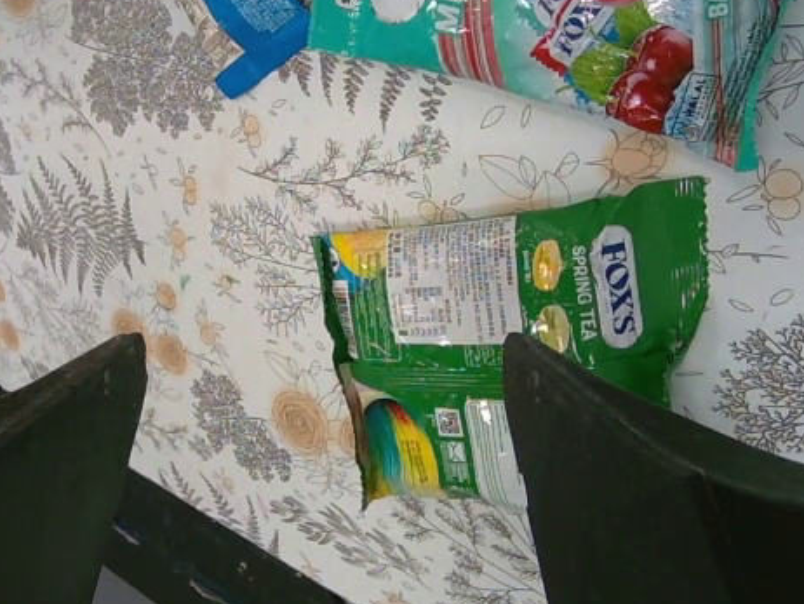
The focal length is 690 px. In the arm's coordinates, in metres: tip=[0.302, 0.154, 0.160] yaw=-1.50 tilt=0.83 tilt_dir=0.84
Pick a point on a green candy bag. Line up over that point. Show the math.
Green candy bag: pixel (599, 277)
Spot straight below the gripper: (546, 224)
Offset right in the image ≈ 0.022 m
Offset up in the image ≈ -0.015 m
Image right, in the arm's axes = (cos(yaw), sin(yaw)) = (cos(-1.50), sin(-1.50)) = (0.071, -0.997)
Image up, in the arm's axes = (-sin(yaw), cos(yaw)) = (0.997, 0.071)
Move = offset right * image right + offset up * image up = 0.022 * (0.071, -0.997) + (-0.015) * (0.997, 0.071) = (-0.013, -0.023) m
New position = tip + move = (0.302, 0.154) + (-0.013, -0.023) = (0.289, 0.131) m
Length of the move = sqrt((-0.013)^2 + (-0.023)^2) = 0.026 m
Lined up already (within 0.02 m)? 0.026 >= 0.02, so no
